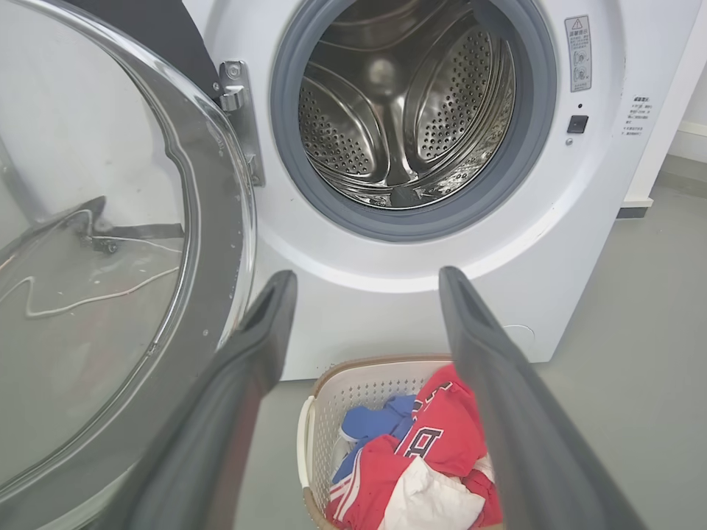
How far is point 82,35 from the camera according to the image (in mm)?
215

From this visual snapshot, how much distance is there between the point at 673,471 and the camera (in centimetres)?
53.0

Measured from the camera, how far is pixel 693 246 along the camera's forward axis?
1.02 m

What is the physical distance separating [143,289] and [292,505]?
0.40 meters

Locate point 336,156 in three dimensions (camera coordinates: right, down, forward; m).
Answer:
(-0.039, -0.245, 0.815)

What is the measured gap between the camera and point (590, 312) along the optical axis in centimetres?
82.7

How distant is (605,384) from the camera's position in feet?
2.19

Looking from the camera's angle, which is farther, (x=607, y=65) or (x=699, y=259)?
(x=699, y=259)

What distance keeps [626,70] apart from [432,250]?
32.0 cm

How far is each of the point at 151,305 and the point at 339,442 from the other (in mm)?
355

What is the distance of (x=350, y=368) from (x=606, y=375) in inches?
20.97

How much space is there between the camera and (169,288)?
33.4cm

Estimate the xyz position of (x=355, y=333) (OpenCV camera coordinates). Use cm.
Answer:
(0.2, 11.4, 60.4)

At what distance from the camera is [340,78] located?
72.8 centimetres

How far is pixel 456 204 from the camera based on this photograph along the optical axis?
50.8 centimetres

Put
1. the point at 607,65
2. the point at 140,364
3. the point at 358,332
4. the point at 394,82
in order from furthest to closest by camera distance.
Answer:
the point at 394,82 > the point at 358,332 > the point at 607,65 > the point at 140,364

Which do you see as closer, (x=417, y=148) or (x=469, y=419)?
(x=469, y=419)

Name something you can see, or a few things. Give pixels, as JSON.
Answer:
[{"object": "glass bowl", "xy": [62, 258]}]
